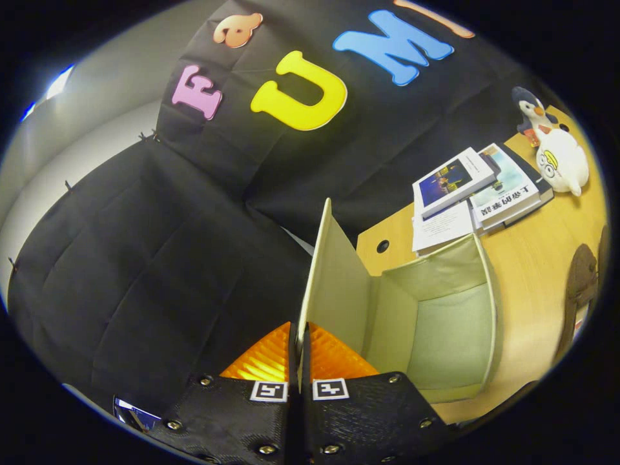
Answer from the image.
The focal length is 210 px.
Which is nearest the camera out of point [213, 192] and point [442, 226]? Point [442, 226].
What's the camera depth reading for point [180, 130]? 82.9 centimetres.
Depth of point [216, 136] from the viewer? 81.7 centimetres.
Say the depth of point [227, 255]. 78.3 centimetres.
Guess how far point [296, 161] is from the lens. 82.0 centimetres.
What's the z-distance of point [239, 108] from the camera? 69.9 centimetres.
